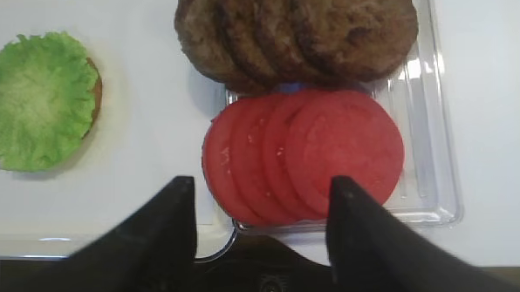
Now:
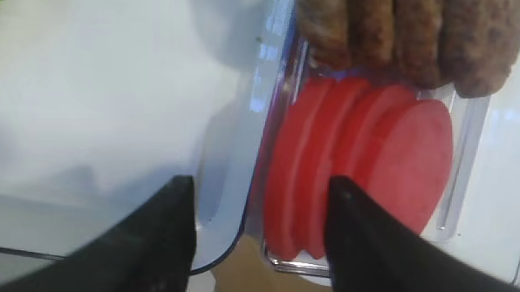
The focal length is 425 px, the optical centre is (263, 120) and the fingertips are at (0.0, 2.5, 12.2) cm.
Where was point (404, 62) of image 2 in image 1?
[283, 71]
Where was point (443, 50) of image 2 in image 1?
[304, 54]
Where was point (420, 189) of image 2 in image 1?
[368, 162]
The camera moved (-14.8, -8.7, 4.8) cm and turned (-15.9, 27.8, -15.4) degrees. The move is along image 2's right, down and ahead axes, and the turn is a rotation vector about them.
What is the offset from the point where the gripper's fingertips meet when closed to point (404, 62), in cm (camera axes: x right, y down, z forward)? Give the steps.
Match in image 1: (283, 71)
Lens distortion: small
With the camera's turn undone = (283, 71) rotated by (15.9, -27.8, 15.4) degrees = (92, -91)
Disparity in x = 92 - 404 = -312 px
Pixels from centre = 92 - 263 = -171 px
Depth = (focal length × move right - pixels from centre × move ahead) / disparity = (425 × (-14.8) - (-171) × 4.8) / (-312) = (-6290 - (-820.8)) / (-312) = -5469.2 / (-312) = 17.5 cm
Right of the camera = (x - centre x) × depth / focal length = (404 - 263) × 17.5 / 425 = 5.8 cm
Down from the camera = (y - centre y) × depth / focal length = (62 - 120) × 17.5 / 425 = -2.4 cm
Offset = (right, down, depth) - fingertips = (5.8, -2.4, 17.5) - (0.0, 2.5, 12.2) = (5.8, -4.9, 5.3) cm
Between the fingers? no
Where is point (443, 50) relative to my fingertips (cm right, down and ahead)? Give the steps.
Match in image 1: (304, 54)
Lens distortion: small
With the camera's turn undone = (304, 54) rotated by (15.9, -27.8, 15.4) degrees = (122, -101)
Disparity in x = 122 - 443 = -321 px
Pixels from centre = 122 - 263 = -141 px
Depth = (focal length × move right - pixels from centre × move ahead) / disparity = (425 × (-14.8) - (-141) × 4.8) / (-321) = (-6290 - (-676.8)) / (-321) = -5613.2 / (-321) = 17.5 cm
Right of the camera = (x - centre x) × depth / focal length = (443 - 263) × 17.5 / 425 = 7.4 cm
Down from the camera = (y - centre y) × depth / focal length = (50 - 120) × 17.5 / 425 = -2.9 cm
Offset = (right, down, depth) - fingertips = (7.4, -2.9, 17.5) - (0.0, 2.5, 12.2) = (7.4, -5.4, 5.3) cm
Between the fingers? no
